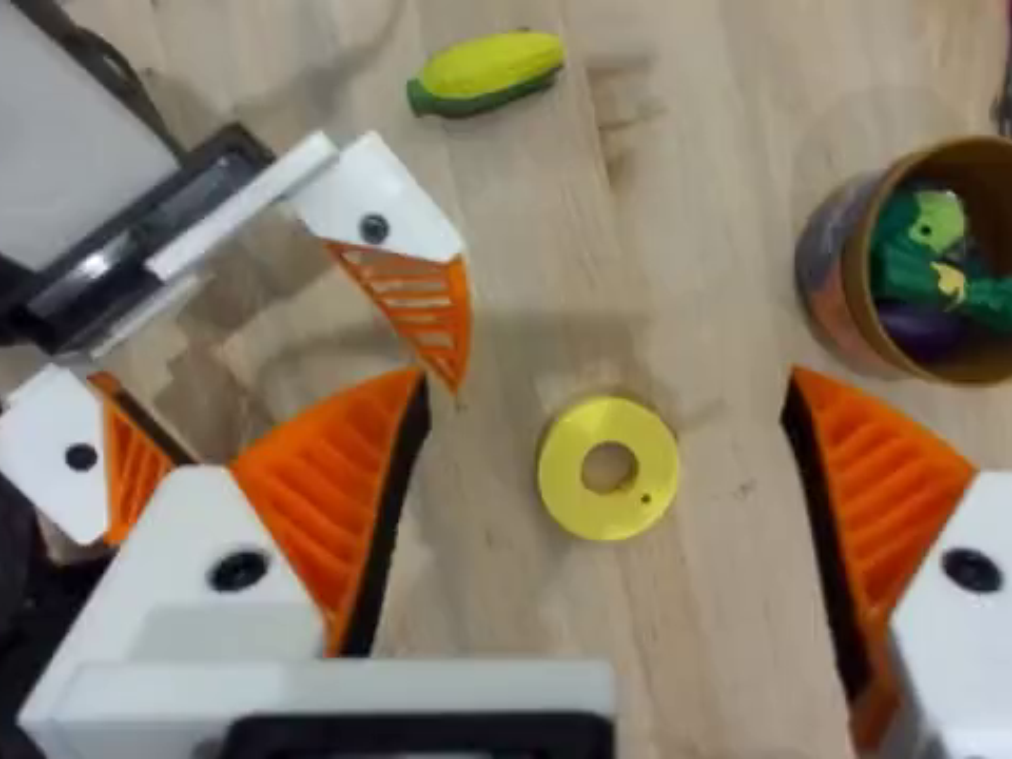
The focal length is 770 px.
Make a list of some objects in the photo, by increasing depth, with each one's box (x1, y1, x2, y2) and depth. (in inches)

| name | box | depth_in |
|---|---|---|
| purple toy eggplant | [877, 301, 966, 361] | 18.7 |
| yellow ring | [538, 396, 679, 542] | 18.8 |

